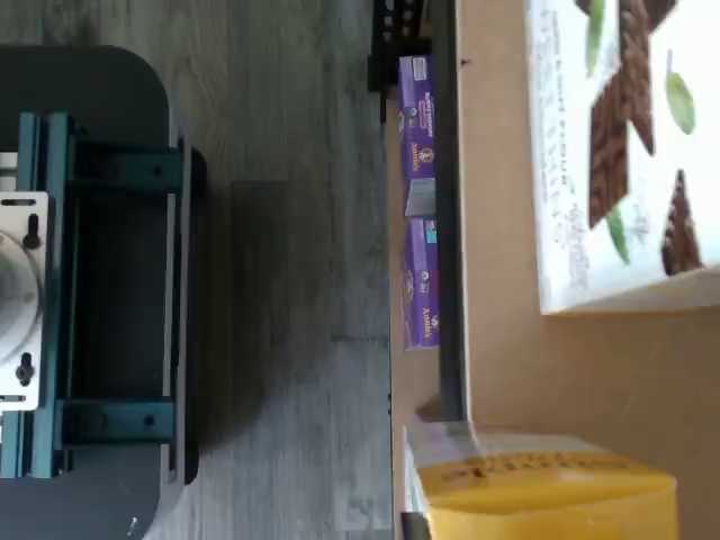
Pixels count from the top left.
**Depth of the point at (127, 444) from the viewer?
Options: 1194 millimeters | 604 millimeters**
604 millimeters

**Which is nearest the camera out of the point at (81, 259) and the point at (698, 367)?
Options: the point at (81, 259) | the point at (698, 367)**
the point at (698, 367)

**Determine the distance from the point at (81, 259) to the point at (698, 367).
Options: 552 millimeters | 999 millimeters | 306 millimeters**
552 millimeters

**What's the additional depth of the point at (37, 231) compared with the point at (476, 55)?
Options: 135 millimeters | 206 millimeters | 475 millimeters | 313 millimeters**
313 millimeters

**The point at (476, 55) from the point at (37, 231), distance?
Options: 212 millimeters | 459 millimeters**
459 millimeters

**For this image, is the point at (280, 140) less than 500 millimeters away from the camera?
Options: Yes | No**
No

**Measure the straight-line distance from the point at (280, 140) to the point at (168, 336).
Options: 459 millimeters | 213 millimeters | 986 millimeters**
459 millimeters

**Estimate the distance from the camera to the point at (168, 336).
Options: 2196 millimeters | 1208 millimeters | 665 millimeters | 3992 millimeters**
665 millimeters

